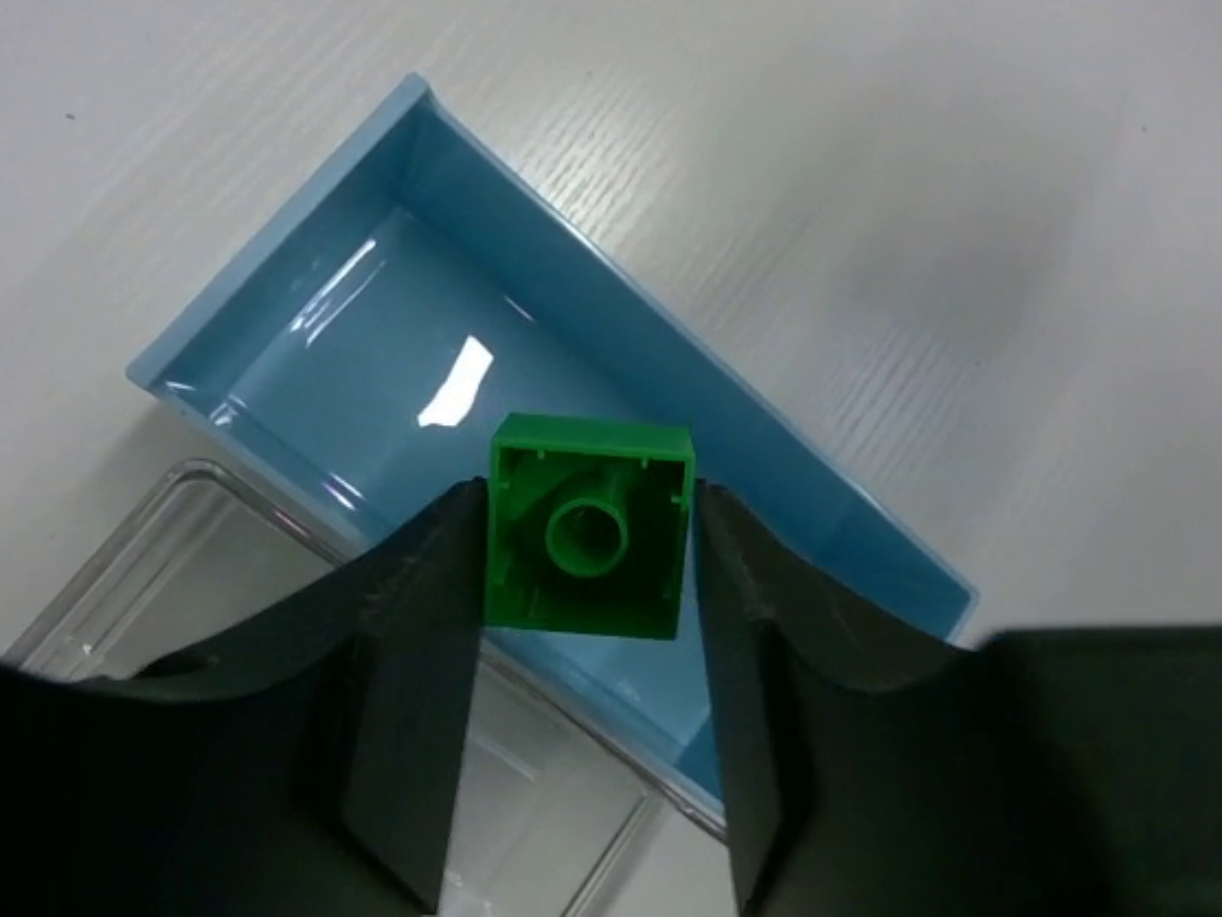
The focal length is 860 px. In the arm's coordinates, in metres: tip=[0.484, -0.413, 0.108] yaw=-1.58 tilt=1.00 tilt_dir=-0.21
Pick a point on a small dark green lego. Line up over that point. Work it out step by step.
Small dark green lego: pixel (586, 494)
Spot straight below the gripper: (588, 498)
Error right in the picture ≈ -0.004 m
Error up in the picture ≈ 0.001 m
Picture right, in the arm's axes = (cos(yaw), sin(yaw)) = (cos(-1.58), sin(-1.58)) = (-0.009, -1.000)
Picture up, in the arm's axes = (-sin(yaw), cos(yaw)) = (1.000, -0.009)
Move = error right × picture right + error up × picture up = -0.004 × (-0.009, -1.000) + 0.001 × (1.000, -0.009) = (0.001, 0.004) m
New position = tip + move = (0.484, -0.413) + (0.001, 0.004) = (0.485, -0.409) m
Length of the move = √(0.001² + 0.004²) = 0.004 m
Lined up before the move (within 0.02 m)? 0.004 < 0.02, so yes
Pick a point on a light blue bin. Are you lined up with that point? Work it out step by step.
Light blue bin: pixel (415, 301)
Spot straight below the gripper: (588, 498)
Error right in the picture ≈ -0.024 m
Error up in the picture ≈ 0.050 m
Picture right, in the arm's axes = (cos(yaw), sin(yaw)) = (cos(-1.58), sin(-1.58)) = (-0.009, -1.000)
Picture up, in the arm's axes = (-sin(yaw), cos(yaw)) = (1.000, -0.009)
Move = error right × picture right + error up × picture up = -0.024 × (-0.009, -1.000) + 0.050 × (1.000, -0.009) = (0.050, 0.024) m
New position = tip + move = (0.484, -0.413) + (0.050, 0.024) = (0.534, -0.389) m
Length of the move = √(0.050² + 0.024²) = 0.055 m
Lined up (within 0.02 m)? 0.055 ≥ 0.02, so no
